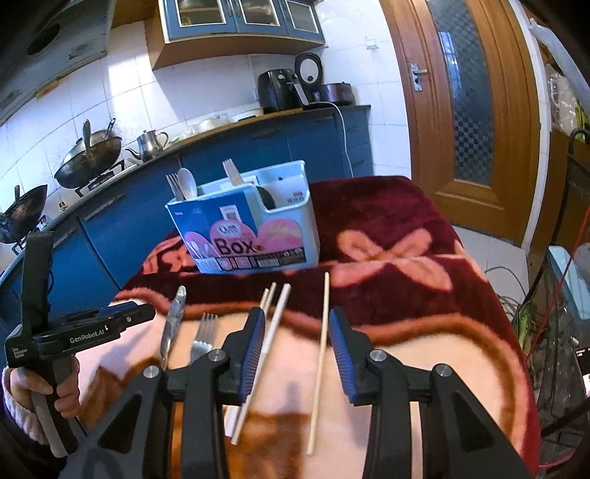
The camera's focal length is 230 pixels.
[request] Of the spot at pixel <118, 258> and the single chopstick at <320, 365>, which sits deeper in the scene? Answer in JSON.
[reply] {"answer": "spot at pixel <118, 258>"}
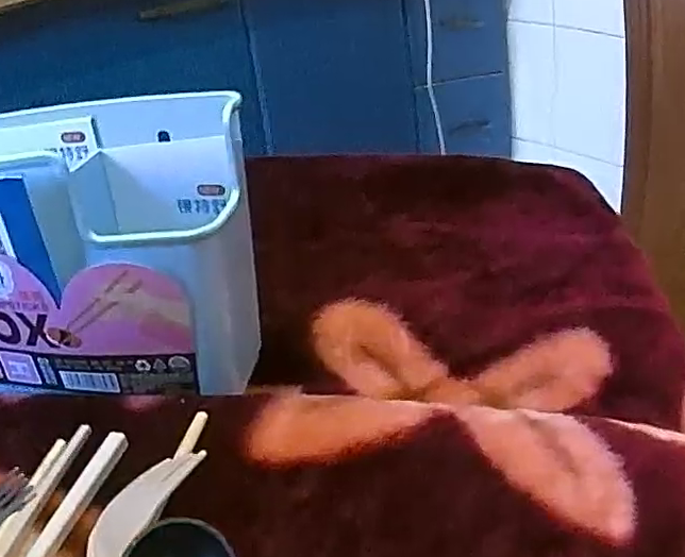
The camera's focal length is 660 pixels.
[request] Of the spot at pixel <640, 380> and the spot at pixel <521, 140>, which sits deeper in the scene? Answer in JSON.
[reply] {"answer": "spot at pixel <521, 140>"}
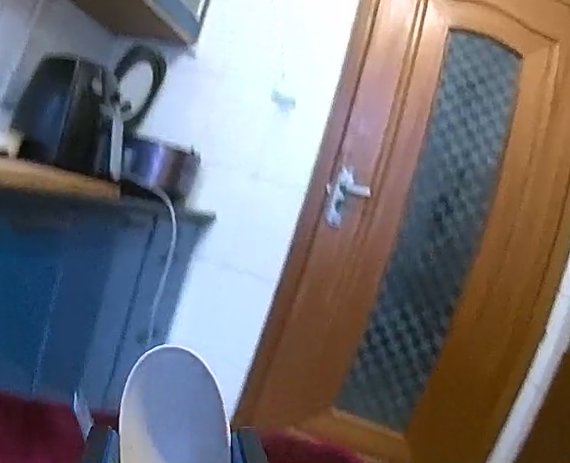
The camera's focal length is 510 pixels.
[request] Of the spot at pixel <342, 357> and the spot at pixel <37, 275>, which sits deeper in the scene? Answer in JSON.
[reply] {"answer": "spot at pixel <342, 357>"}
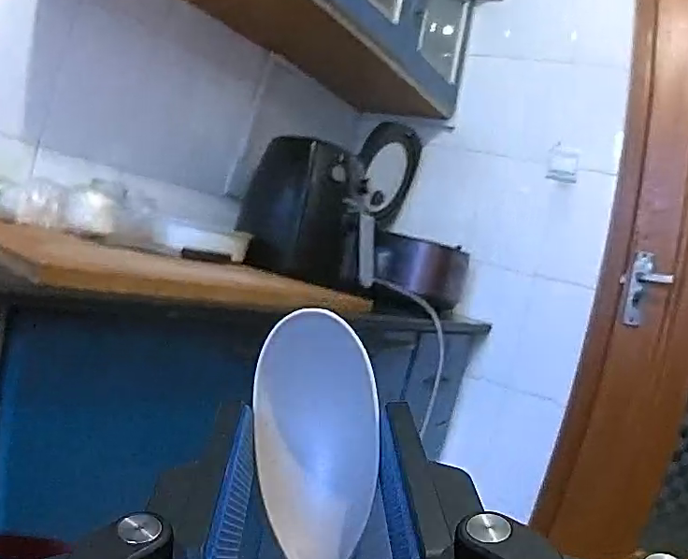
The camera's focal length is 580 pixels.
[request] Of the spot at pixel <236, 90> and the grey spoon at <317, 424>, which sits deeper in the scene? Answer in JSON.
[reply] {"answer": "spot at pixel <236, 90>"}
